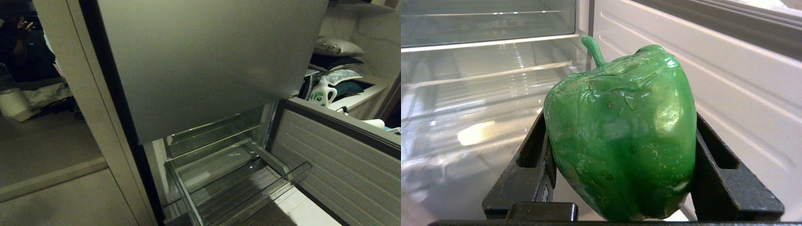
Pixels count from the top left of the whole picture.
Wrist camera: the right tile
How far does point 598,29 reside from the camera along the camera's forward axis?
1.516 feet

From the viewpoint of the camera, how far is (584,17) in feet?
1.654

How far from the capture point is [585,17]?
50.0 cm

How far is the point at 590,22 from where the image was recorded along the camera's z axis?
1.594ft

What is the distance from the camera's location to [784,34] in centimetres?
18.5

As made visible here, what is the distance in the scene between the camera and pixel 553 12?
559 mm

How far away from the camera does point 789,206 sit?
0.722 feet

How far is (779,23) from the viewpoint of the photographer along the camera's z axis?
18.6 cm
